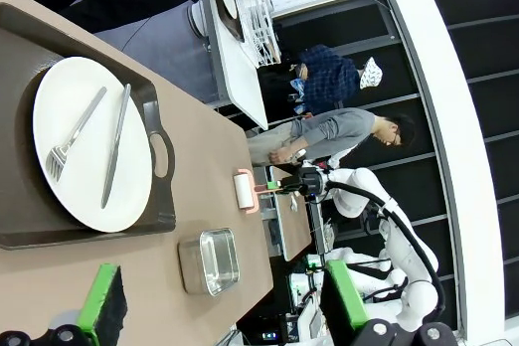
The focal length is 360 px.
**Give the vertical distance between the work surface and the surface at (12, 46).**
The surface at (12, 46) is 0.0 centimetres above the work surface.

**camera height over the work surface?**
The lens's height over the work surface is 34.0 centimetres.

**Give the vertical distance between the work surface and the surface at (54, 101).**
The surface at (54, 101) is 1.5 centimetres above the work surface.

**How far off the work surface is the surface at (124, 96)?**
Relative to the work surface, the height of the surface at (124, 96) is 2.4 centimetres.

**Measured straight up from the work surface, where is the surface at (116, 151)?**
Measured up from the work surface, the surface at (116, 151) is at 1.8 centimetres.

